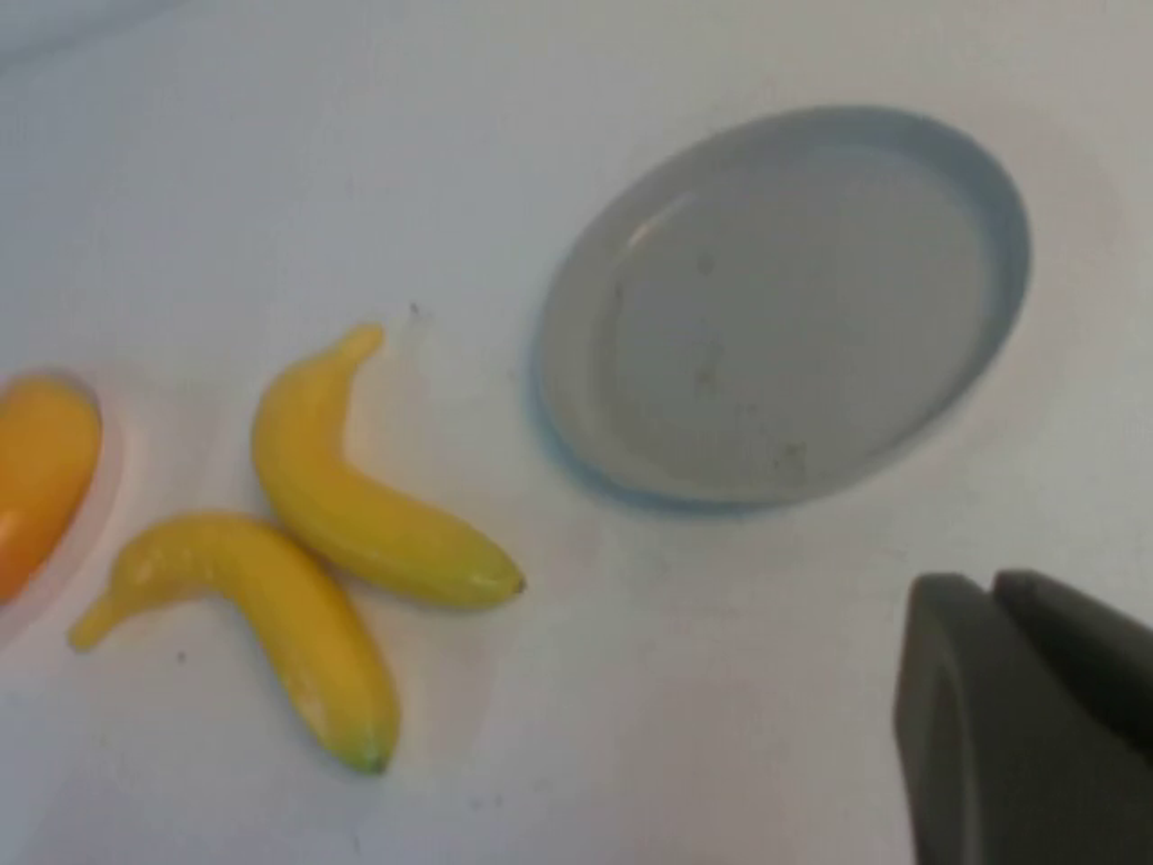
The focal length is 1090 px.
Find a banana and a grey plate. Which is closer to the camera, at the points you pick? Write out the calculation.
Banana: pixel (330, 667), depth ≈ 40.7 cm
Grey plate: pixel (766, 316), depth ≈ 45.1 cm
Depths: 40.7 < 45.1
Answer: banana
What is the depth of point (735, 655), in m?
0.378
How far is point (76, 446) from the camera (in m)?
0.549
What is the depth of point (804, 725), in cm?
35.5
